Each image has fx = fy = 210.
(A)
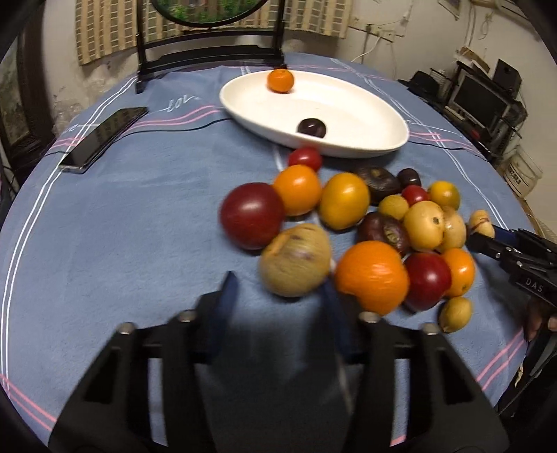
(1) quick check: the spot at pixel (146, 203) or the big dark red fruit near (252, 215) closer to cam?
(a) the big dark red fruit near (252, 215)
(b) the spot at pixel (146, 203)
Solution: a
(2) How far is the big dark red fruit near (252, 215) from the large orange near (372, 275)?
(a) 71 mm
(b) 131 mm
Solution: a
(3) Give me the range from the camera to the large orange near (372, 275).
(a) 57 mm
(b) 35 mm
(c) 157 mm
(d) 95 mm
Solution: d
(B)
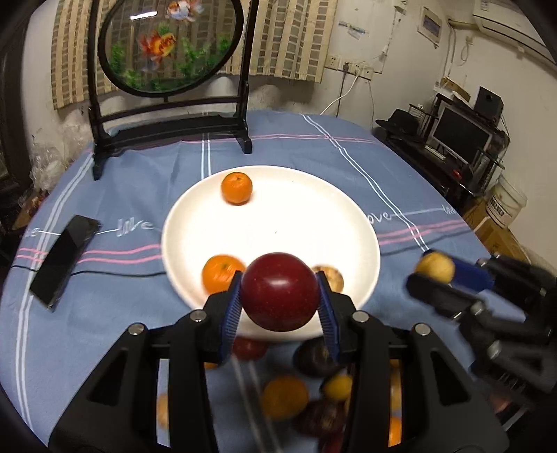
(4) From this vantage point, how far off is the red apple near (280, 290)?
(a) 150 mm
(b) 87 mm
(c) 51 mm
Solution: b
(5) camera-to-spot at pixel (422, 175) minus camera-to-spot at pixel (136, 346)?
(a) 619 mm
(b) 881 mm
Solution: b
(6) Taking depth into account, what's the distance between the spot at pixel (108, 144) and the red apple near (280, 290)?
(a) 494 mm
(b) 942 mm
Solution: a
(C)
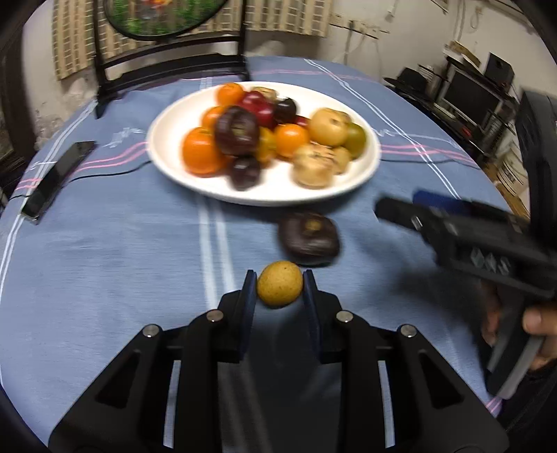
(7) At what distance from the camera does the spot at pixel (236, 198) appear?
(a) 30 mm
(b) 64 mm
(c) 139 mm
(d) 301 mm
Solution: c
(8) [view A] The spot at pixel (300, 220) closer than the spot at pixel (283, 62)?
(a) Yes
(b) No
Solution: a
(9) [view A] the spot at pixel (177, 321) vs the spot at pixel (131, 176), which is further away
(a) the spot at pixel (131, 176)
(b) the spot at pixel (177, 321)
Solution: a
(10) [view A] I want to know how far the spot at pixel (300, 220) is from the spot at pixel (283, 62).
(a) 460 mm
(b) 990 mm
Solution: a
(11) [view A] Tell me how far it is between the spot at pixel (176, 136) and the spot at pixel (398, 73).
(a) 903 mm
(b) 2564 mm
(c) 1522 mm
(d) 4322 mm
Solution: c
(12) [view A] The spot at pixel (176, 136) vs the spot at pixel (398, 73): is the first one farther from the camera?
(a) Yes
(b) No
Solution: b
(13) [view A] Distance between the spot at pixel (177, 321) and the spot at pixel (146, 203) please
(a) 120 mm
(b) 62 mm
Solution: a
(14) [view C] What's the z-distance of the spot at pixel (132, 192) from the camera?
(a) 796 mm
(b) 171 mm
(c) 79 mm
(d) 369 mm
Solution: b
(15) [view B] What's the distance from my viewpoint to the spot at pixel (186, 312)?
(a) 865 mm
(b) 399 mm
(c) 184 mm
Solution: c
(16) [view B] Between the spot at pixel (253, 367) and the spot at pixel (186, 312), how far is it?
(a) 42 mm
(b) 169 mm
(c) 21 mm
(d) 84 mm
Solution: d
